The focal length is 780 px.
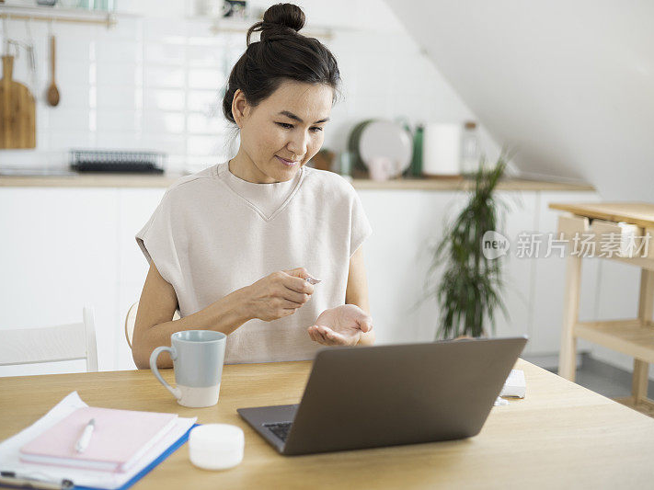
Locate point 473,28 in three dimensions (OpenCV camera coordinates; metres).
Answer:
(0.65, -0.97, 3.50)

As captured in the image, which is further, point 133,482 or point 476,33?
point 476,33

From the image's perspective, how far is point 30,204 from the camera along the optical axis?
3.07 meters

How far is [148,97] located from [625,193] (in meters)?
2.27

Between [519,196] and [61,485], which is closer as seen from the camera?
[61,485]

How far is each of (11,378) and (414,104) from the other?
309cm

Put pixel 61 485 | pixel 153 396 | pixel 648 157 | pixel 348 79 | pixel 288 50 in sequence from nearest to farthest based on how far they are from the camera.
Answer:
pixel 61 485
pixel 153 396
pixel 288 50
pixel 648 157
pixel 348 79

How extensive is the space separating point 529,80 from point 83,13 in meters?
1.98

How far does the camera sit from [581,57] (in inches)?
122

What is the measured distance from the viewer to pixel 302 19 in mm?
1639

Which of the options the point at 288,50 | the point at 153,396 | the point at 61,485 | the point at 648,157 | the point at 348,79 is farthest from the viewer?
the point at 348,79

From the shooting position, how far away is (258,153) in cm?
160

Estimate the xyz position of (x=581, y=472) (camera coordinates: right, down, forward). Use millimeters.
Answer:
(333, 297, 1023)

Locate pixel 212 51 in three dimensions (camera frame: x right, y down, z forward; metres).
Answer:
(-0.55, -0.93, 3.75)

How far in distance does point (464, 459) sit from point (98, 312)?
2.41 m

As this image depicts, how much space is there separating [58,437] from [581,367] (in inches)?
139

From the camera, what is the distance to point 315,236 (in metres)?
1.70

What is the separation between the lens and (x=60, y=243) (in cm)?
312

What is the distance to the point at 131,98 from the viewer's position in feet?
11.9

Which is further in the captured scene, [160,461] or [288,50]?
[288,50]

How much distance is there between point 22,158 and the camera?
3.52 meters

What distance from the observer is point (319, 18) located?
3.85 metres

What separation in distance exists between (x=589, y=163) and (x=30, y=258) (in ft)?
8.26
